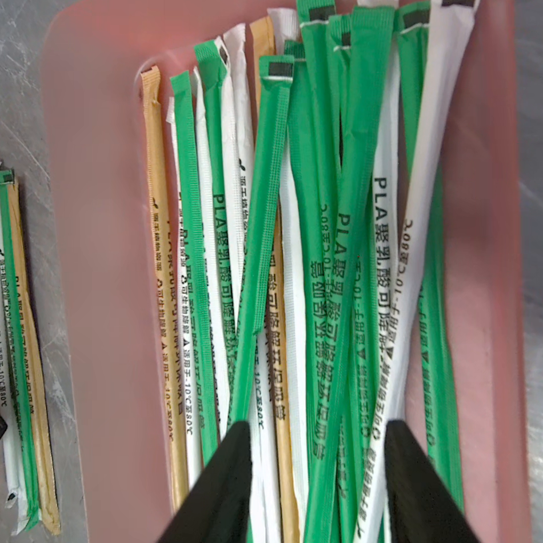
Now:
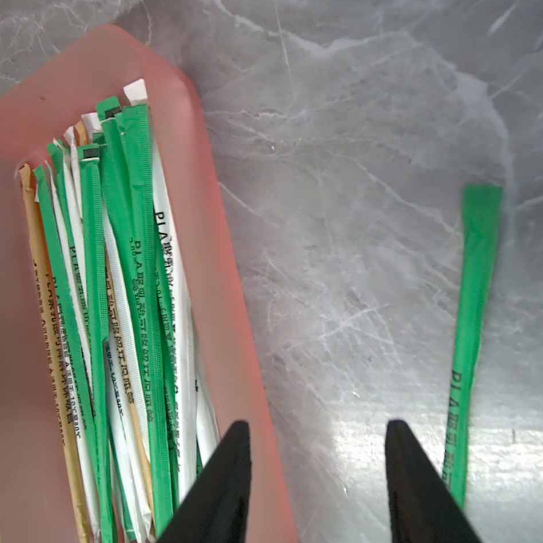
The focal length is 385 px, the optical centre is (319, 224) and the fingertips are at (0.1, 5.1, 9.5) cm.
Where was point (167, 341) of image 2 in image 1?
[358, 358]
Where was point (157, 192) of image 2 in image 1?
[382, 148]
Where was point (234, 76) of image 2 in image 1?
out of view
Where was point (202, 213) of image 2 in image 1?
[476, 197]
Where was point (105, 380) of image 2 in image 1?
[249, 381]
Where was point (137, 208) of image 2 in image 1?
[352, 167]
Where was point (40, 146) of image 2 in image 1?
[181, 44]
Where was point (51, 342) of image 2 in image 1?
[167, 310]
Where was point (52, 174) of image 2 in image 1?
[201, 88]
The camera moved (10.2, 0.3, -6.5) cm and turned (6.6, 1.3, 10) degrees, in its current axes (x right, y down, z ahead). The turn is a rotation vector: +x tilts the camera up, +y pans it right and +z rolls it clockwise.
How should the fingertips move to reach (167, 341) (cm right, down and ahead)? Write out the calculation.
Match in image 1: (358, 358)
Lens distortion: small
Without the rotation = (358, 358) rotated by (-6.6, -1.3, -10) degrees = (379, 401)
Parallax in x = 379 - 167 = 212 px
Pixels from centre = 379 - 319 = 60 px
Depth = (focal length * move right - pixels from centre * move ahead) / parallax = (385 * 10.2 - 60 * (-6.5)) / 212 = (3927 - (-390)) / 212 = 4317 / 212 = 20.4 cm
Right of the camera ~ -8.1 cm
Down from the camera ~ 5.8 cm
Offset = (right, down, depth) - fingertips = (-8.1, 5.8, 20.4) - (0.1, 5.1, 9.5) = (-8.2, 0.7, 10.9) cm
Between the fingers? no
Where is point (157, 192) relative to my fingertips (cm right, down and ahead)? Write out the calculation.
Match in image 1: (382, 148)
Lens distortion: small
Without the rotation = (382, 148) rotated by (-6.6, -1.3, -10) degrees = (362, 184)
Parallax in x = 362 - 157 = 205 px
Pixels from centre = 362 - 319 = 43 px
Depth = (focal length * move right - pixels from centre * move ahead) / parallax = (385 * 10.2 - 43 * (-6.5)) / 205 = (3927 - (-279.5)) / 205 = 4206.5 / 205 = 20.5 cm
Right of the camera = (x - centre x) * depth / focal length = (157 - 319) * 20.5 / 385 = -8.6 cm
Down from the camera = (y - centre y) * depth / focal length = (192 - 224) * 20.5 / 385 = -1.7 cm
Offset = (right, down, depth) - fingertips = (-8.6, -1.7, 20.5) - (0.1, 5.1, 9.5) = (-8.7, -6.8, 11.0) cm
Between the fingers? no
